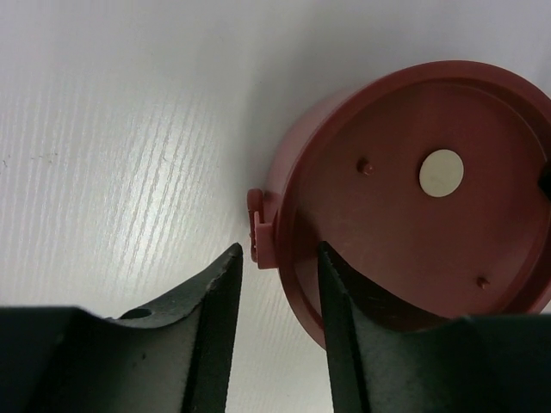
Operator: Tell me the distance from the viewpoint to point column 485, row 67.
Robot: 12.8 centimetres
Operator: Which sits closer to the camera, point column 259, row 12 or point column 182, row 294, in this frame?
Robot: point column 182, row 294
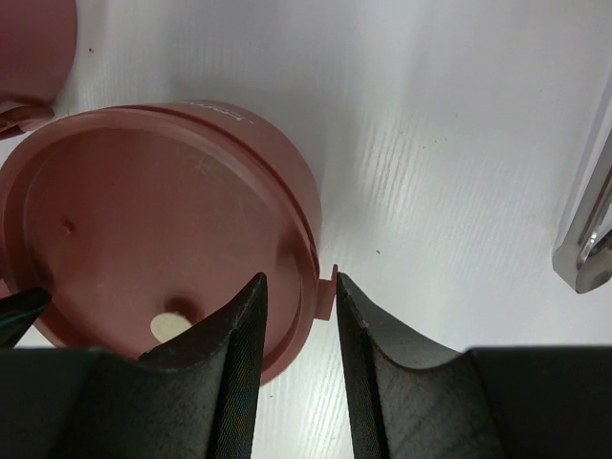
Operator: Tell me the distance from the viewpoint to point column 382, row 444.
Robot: 6.9 centimetres
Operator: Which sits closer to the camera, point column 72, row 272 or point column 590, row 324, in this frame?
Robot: point column 72, row 272
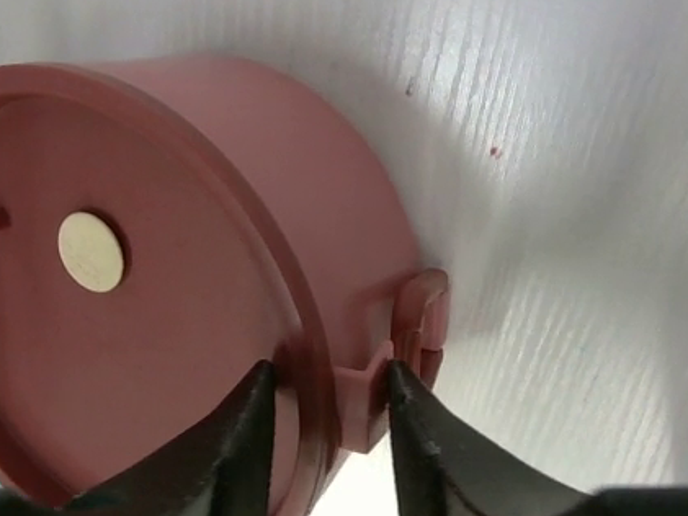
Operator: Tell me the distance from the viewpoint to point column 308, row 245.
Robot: 13.3 centimetres
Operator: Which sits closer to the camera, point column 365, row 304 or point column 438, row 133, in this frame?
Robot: point column 365, row 304
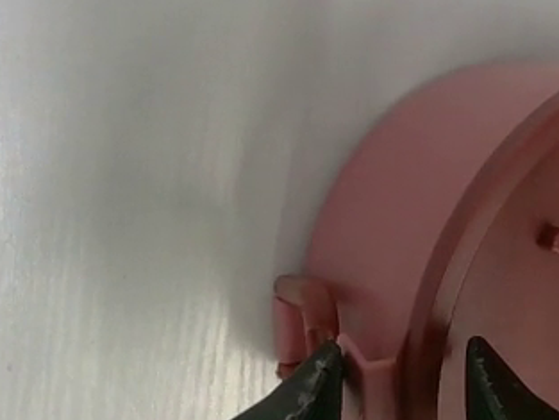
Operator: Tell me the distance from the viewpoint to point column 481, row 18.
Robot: 20.5 centimetres
